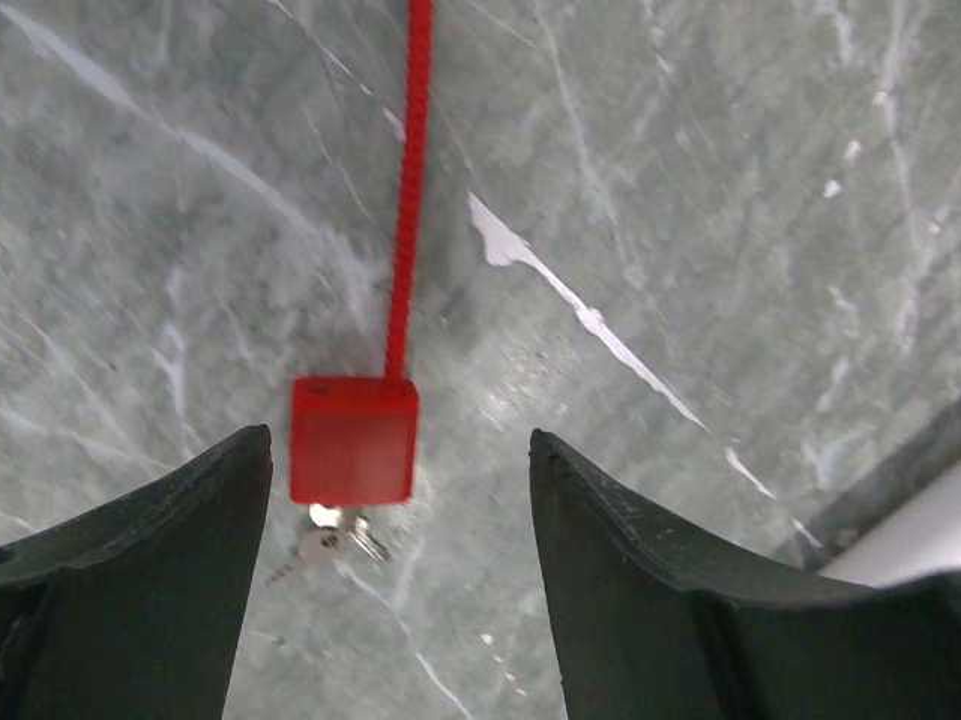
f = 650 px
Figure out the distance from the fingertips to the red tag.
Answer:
20mm
